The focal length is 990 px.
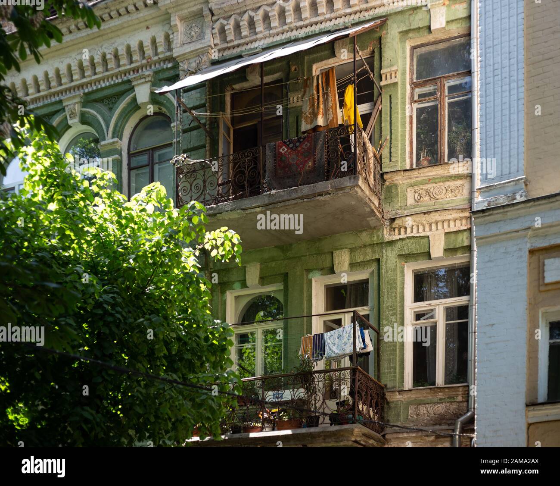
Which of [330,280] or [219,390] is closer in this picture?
[219,390]

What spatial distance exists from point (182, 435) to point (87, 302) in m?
1.99

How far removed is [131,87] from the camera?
60.0ft

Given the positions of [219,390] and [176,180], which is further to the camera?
[176,180]

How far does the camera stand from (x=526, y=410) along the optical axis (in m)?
11.5

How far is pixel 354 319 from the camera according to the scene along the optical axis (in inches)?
545

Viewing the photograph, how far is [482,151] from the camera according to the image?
12.9m

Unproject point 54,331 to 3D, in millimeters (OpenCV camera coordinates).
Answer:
(-2070, 811, 9133)

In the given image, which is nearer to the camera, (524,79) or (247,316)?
(524,79)

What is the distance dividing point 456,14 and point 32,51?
27.5 feet

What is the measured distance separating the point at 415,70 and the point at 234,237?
4.51 metres

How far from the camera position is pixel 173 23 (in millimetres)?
17781

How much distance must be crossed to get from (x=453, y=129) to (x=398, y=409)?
429cm

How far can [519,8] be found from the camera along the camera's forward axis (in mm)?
13094

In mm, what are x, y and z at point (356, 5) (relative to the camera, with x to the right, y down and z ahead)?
(1248, -3873, 16234)

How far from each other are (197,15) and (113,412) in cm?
862

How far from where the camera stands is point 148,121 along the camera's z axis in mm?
18328

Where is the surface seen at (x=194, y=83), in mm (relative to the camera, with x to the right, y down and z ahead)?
(-1355, -2506, 15688)

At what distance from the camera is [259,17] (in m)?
16.9

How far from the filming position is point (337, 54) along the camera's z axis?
1625cm

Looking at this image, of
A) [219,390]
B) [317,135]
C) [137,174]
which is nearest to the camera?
[219,390]

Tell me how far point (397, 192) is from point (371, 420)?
356 cm

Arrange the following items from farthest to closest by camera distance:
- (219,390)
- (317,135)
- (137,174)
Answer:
(137,174)
(317,135)
(219,390)
